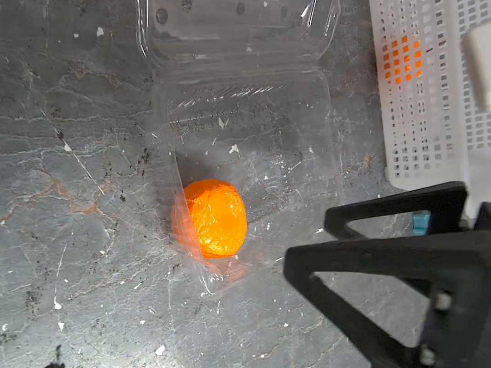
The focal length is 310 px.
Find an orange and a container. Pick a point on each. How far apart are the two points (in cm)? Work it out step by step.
Orange: pixel (215, 205), depth ≈ 22.0 cm
Container: pixel (236, 6), depth ≈ 28.0 cm
Gap across the image ≈ 16.9 cm
Depth gap = 28.0 − 22.0 = 6.0 cm
Distance = √(gap across the image² + depth gap²) = √(16.9² + 6.0²) = 17.9 cm
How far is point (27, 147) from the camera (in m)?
0.186
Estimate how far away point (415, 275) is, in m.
0.118
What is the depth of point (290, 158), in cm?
32.5
